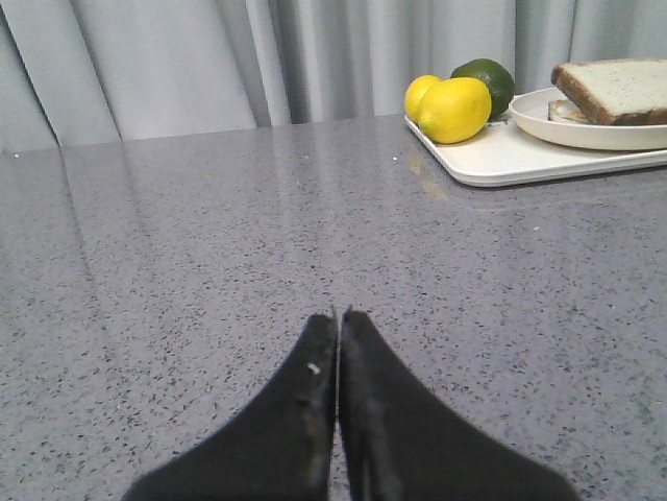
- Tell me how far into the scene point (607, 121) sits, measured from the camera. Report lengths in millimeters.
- around 419 millimeters
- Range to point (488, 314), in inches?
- around 10.2 inches
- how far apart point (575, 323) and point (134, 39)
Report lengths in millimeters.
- around 593 millimeters
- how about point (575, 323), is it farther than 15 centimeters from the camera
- yes
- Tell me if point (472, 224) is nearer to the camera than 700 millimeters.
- yes
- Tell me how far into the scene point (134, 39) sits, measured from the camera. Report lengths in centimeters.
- around 63.1 centimeters
